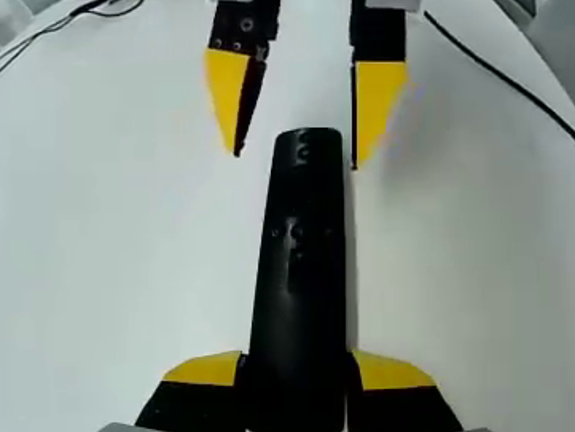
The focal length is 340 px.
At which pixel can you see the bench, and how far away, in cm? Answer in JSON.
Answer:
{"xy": [27, 257], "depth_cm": 18.8}

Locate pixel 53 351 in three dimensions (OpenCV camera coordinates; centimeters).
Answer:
(-13.3, 8.1, 14.8)

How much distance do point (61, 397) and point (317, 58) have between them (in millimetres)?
299

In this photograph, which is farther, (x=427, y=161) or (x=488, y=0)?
(x=488, y=0)

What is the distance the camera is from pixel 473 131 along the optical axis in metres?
0.184

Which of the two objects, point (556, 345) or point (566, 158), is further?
point (566, 158)

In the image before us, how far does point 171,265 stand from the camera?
16.9 cm

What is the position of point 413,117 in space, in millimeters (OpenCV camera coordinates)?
(80, -62, 198)

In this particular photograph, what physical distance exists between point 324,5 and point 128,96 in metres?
0.229

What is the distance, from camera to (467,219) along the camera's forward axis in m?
0.154

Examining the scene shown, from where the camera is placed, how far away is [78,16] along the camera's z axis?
0.531 meters

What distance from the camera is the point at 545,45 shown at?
0.342m

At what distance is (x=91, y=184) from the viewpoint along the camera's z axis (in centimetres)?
21.5

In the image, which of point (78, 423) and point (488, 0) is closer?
point (78, 423)

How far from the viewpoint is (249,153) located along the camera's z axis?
20.5cm

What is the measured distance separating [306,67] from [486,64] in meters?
0.151

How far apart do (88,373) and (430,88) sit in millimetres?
279

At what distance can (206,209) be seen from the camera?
0.186 meters
